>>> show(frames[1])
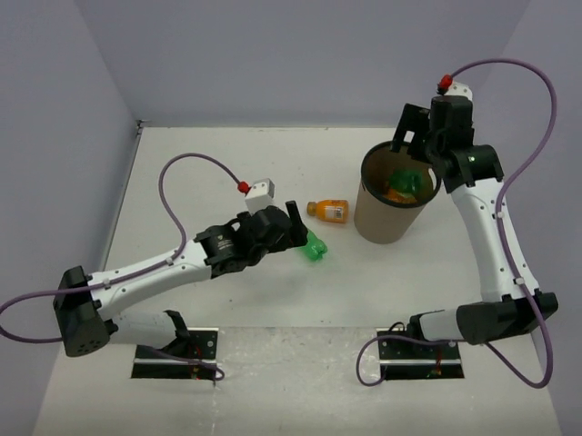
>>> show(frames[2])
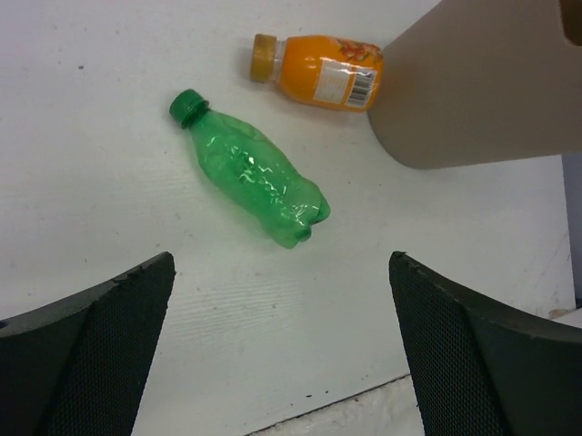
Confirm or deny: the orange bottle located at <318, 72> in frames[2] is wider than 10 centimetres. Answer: No.
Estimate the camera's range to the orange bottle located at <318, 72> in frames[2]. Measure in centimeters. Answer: 31.1 centimetres.
